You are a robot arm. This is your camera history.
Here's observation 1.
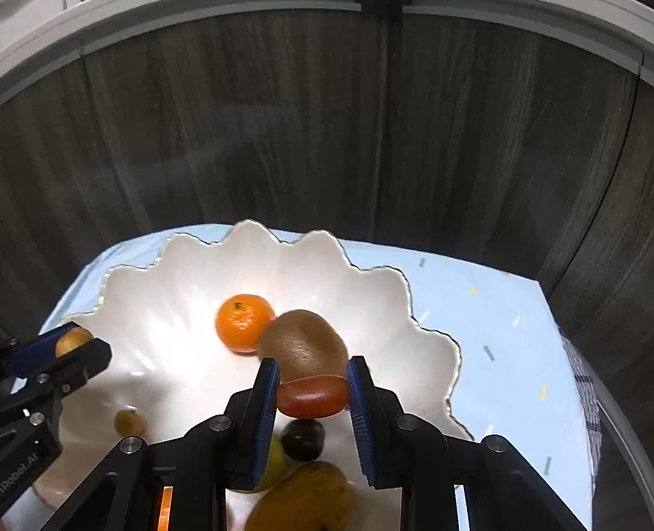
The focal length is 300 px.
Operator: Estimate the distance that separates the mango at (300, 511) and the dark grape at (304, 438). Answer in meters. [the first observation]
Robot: 0.048
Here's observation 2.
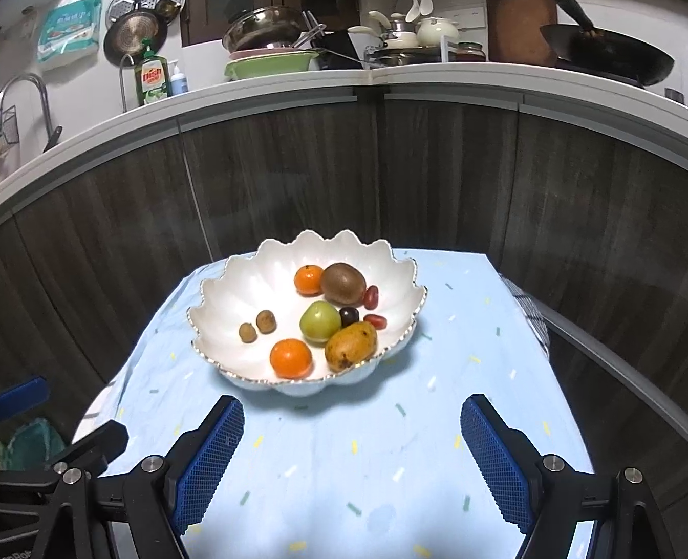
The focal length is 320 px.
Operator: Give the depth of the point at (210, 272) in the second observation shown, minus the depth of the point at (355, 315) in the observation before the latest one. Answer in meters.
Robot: 0.327
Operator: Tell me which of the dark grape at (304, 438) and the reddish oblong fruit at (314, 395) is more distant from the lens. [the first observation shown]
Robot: dark grape
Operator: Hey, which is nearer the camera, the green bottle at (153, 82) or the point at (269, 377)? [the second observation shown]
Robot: point at (269, 377)
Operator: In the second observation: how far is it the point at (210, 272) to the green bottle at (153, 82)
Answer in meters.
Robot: 0.719
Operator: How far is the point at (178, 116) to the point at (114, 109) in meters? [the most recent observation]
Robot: 0.525
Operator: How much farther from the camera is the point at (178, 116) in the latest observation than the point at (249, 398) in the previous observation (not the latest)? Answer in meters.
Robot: 0.394
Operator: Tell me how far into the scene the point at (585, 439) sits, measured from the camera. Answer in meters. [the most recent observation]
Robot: 0.416
